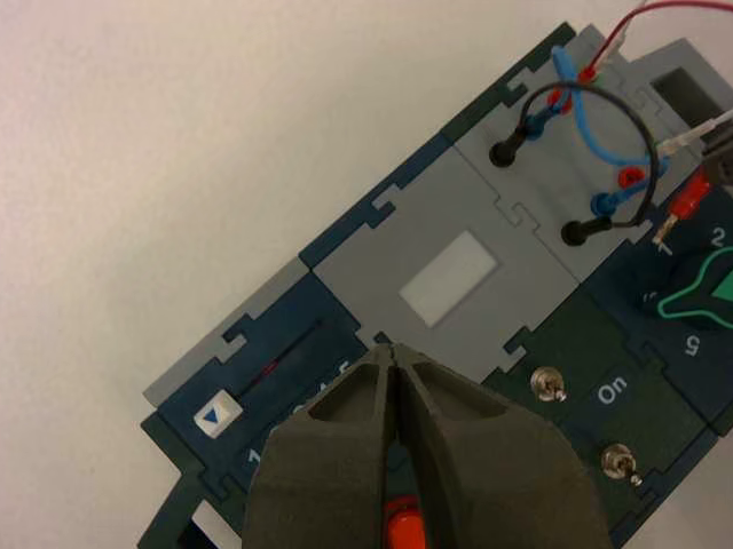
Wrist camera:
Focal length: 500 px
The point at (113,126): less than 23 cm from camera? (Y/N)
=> N
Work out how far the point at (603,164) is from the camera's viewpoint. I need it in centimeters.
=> Around 26.8 cm
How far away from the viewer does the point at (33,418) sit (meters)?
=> Around 0.307 m
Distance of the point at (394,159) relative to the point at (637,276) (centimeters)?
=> Around 17.0 cm
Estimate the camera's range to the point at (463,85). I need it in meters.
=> Around 0.357 m
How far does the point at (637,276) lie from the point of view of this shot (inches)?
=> Around 10.4 in
